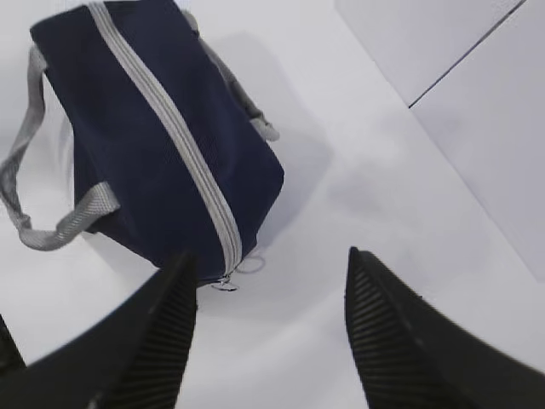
Tell me which way, left or right, the TCP should go for the bag at column 179, row 174. Use a full sentence.
Answer:
With the gripper as reference, the bag at column 179, row 174 sits to the left.
Please report the distance between the fingertips and the handle at column 99, row 202. Give it in cm. No need to be exact. Use a full sentence.
Answer:
The handle at column 99, row 202 lies roughly 18cm from the fingertips.
What's the remaining forward stroke to the bag at column 179, row 174? Give it in cm. No need to be exact. Use a full sentence.
Answer:
Only counting the approach direction, the bag at column 179, row 174 is forward of the fingertip plane by 16cm.
